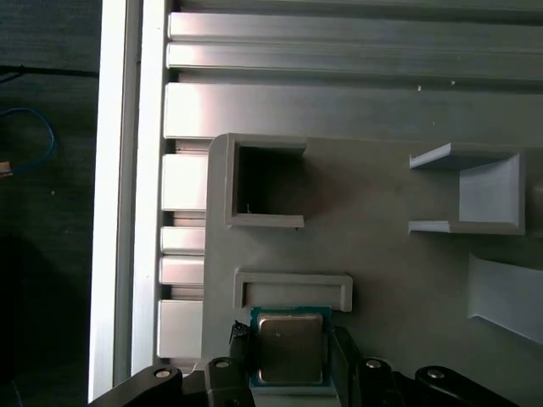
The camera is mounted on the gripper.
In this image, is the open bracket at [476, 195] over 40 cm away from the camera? no
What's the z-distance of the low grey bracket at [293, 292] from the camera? about 167 mm
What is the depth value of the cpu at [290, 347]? about 149 mm
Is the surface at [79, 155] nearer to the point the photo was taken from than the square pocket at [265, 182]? no
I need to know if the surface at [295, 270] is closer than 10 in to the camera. yes
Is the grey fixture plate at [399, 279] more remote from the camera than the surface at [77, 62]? no
